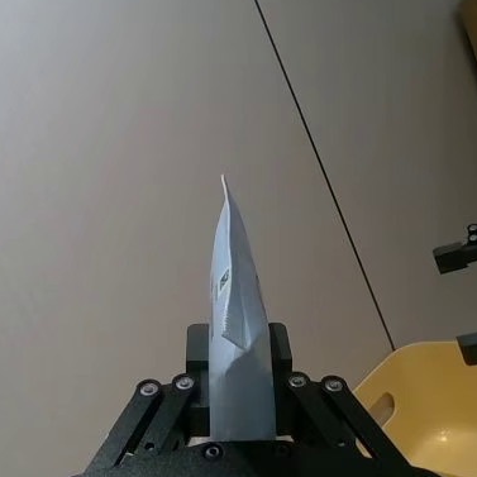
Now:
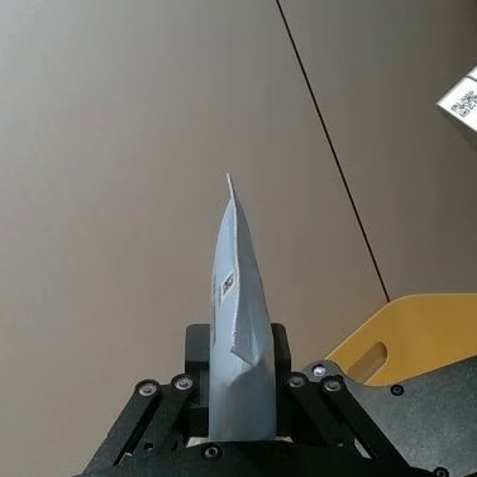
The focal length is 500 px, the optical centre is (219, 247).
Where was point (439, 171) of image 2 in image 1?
[437, 216]
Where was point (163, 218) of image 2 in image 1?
[167, 267]
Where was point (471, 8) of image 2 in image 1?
[459, 59]
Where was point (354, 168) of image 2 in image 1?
[355, 215]
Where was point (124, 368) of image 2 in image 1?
hidden
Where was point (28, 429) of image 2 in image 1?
out of view
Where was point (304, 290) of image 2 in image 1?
[309, 340]
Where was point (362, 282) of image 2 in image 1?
[367, 330]
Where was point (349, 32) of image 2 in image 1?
[346, 81]
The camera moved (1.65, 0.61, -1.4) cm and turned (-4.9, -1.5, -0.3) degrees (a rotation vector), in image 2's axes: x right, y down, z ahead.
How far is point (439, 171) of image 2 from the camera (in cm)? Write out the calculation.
Same point in image 1: (437, 216)
Lens distortion: small
Corrected for the turn = (437, 216) rotated by (4.9, 1.5, 0.3) degrees = (455, 173)
Parallax in x = 455 - 439 = 16 px
Pixels from centre = 455 - 219 = 236 px
Depth = (focal length · move right - pixels from centre · move ahead) / parallax = (500 · 1.65 - 236 · (-1.4)) / 16 = (825 - (-330.4)) / 16 = 1155.4 / 16 = 72.2 cm
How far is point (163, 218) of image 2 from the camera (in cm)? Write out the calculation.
Same point in image 1: (167, 267)
Lens distortion: small
Corrected for the turn = (167, 267) rotated by (4.9, 1.5, 0.3) degrees = (180, 224)
Parallax in x = 180 - 163 = 17 px
Pixels from centre = 180 - 219 = -39 px
Depth = (focal length · move right - pixels from centre · move ahead) / parallax = (500 · 1.65 - (-39) · (-1.4)) / 17 = (825 - 54.6) / 17 = 770.4 / 17 = 45.3 cm
